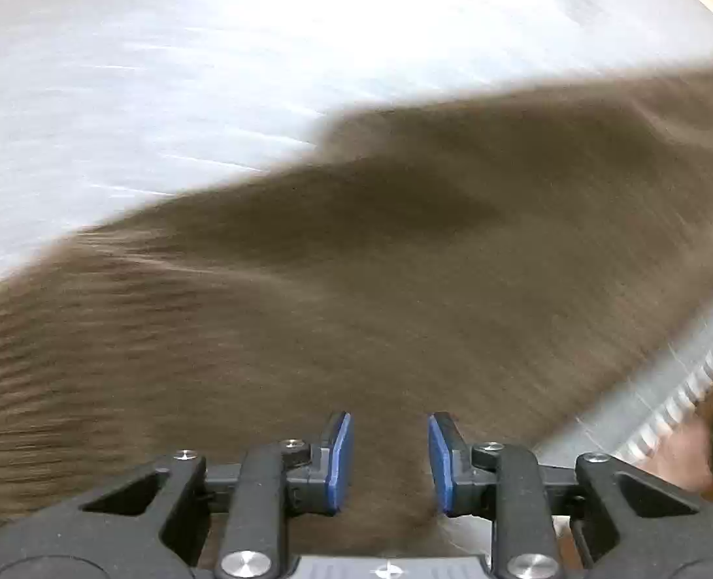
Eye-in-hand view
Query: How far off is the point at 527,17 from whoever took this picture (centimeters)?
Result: 51.4
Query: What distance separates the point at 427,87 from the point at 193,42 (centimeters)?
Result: 22.2
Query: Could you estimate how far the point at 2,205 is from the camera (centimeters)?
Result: 29.4
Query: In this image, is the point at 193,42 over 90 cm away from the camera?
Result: No
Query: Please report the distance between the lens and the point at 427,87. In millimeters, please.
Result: 411
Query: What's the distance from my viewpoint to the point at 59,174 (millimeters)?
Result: 313
